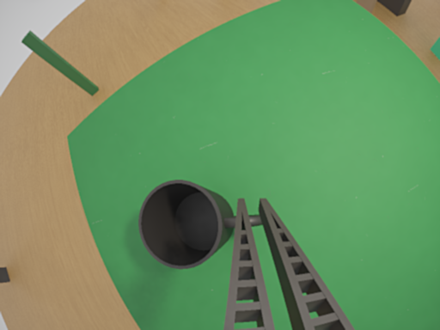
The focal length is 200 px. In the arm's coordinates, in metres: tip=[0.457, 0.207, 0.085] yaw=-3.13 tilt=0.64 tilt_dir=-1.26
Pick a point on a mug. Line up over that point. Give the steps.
Mug: pixel (186, 223)
Spot straight below the gripper: (255, 208)
Offset right in the image ≈ -0.084 m
Offset up in the image ≈ -0.020 m
Image right, in the arm's axes = (cos(yaw), sin(yaw)) = (cos(-3.13), sin(-3.13)) = (-1.000, -0.012)
Image up, in the arm's axes = (-sin(yaw), cos(yaw)) = (0.012, -1.000)
Move = offset right · image right + offset up · image up = -0.084 · (-1.000, -0.012) + (-0.020) · (0.012, -1.000) = (0.084, 0.021) m
Target = tip + move = (0.457, 0.207) + (0.084, 0.021) = (0.541, 0.228) m
Length of the move = √(0.084² + 0.021²) = 0.087 m
Lined up before moving (within 0.02 m)? 0.087 ≥ 0.02, so no
